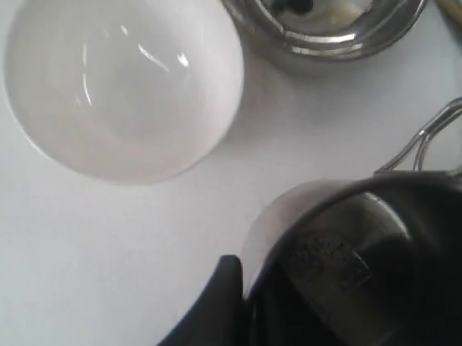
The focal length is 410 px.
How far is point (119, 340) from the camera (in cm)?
23.2
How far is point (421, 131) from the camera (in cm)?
27.4
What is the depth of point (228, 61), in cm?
21.1
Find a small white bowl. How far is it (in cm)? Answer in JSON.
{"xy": [123, 82], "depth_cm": 25.0}
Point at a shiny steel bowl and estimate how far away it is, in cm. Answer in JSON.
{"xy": [332, 28], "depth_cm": 22.7}
